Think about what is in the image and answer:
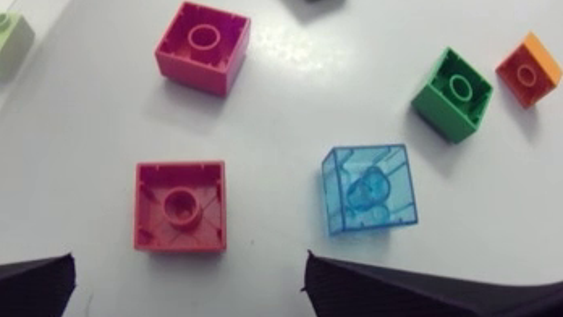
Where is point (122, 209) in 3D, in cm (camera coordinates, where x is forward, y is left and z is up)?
(13.8, 6.4, -2.1)

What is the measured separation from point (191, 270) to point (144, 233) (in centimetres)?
2.7

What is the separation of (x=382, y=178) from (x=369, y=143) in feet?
0.101

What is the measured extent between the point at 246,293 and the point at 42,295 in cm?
8.2

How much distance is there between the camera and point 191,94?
0.522ft

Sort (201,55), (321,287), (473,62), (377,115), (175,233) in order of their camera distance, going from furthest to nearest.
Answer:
1. (473,62)
2. (377,115)
3. (201,55)
4. (175,233)
5. (321,287)

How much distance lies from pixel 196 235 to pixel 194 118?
0.054 m

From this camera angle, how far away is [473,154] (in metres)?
0.173

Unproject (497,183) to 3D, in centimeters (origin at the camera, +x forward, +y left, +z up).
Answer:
(17.1, -11.7, -1.2)

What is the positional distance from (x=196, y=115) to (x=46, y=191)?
0.248 ft

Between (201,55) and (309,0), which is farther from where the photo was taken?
(309,0)

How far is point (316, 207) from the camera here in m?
0.152

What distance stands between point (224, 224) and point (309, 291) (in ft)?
0.120

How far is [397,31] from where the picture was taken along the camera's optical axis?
19.0 centimetres

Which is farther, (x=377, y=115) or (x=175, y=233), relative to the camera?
(x=377, y=115)

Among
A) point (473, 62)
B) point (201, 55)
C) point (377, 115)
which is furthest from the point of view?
point (473, 62)

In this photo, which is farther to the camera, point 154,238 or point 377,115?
point 377,115

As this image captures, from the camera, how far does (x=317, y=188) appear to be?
15.4 centimetres

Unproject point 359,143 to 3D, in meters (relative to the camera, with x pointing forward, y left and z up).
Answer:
(0.164, -0.036, 0.007)

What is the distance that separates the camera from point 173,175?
12.8 cm

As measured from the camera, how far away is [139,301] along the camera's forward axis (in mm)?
128

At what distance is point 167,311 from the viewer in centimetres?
12.9

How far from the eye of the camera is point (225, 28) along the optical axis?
6.06 inches
